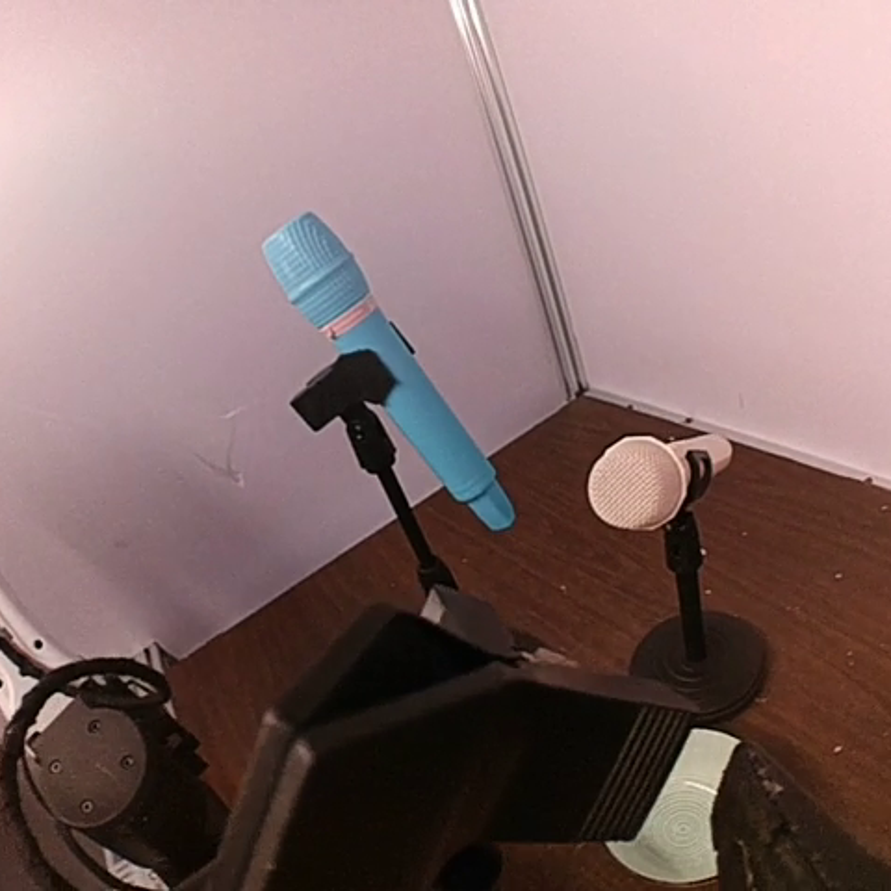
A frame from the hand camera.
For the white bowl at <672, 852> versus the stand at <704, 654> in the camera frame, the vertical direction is down.
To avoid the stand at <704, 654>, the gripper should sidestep left.
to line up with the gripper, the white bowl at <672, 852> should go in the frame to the left.
